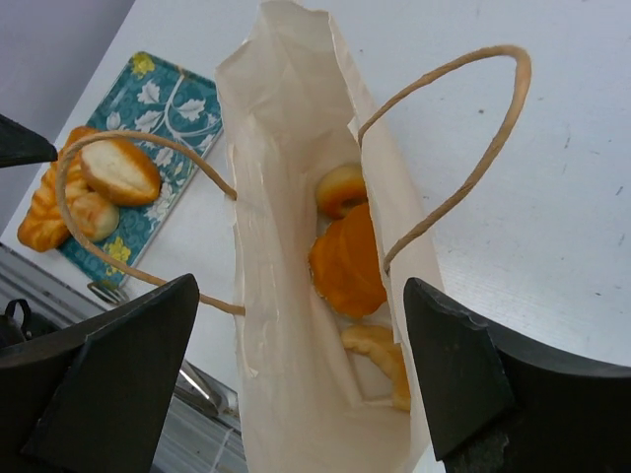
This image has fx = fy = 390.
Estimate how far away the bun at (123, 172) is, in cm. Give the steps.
True size ≈ 10.9 cm
Edges: (83, 172), (158, 172)
Size in pixels = 158 − 83 = 75 px
Distance from the camera = focal length × true size ÷ size in pixels = 390 × 10.9 ÷ 75 = 56.7 cm
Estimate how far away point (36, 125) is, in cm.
75.5
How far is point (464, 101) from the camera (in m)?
0.528
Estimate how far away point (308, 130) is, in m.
0.382
